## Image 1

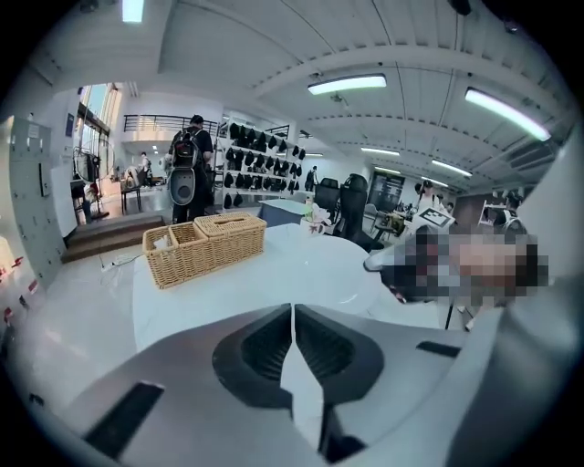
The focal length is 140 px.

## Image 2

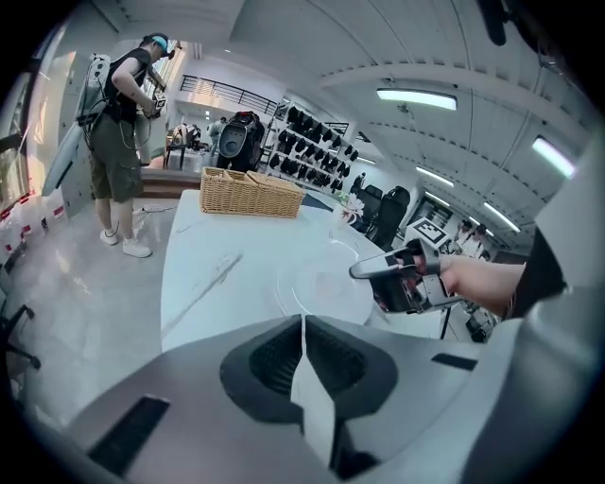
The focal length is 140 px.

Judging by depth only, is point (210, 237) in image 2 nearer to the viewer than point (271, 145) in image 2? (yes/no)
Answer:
Yes.
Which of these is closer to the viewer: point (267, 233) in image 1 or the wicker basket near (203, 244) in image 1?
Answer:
wicker basket near (203, 244) in image 1
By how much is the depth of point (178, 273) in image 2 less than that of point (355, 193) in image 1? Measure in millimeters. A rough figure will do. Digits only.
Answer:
1138
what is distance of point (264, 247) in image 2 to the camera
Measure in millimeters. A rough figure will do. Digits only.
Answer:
287
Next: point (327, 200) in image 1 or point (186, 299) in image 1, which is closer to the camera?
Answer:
point (186, 299) in image 1
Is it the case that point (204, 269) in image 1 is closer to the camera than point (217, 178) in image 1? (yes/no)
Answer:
Yes.
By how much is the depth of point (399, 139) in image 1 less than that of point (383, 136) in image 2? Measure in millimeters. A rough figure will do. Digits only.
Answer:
522
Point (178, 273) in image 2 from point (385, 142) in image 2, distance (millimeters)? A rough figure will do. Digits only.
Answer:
5421
